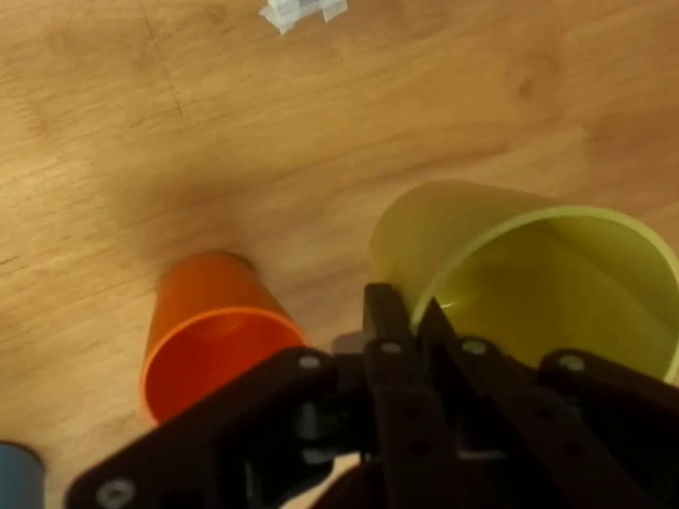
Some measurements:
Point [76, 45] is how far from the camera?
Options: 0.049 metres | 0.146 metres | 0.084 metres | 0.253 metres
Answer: 0.253 metres
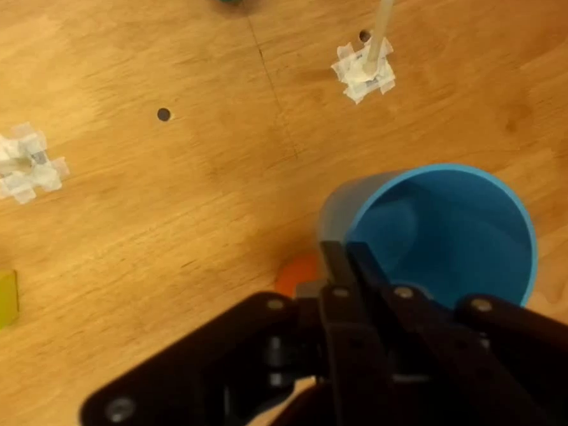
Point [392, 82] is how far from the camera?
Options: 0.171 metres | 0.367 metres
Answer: 0.367 metres
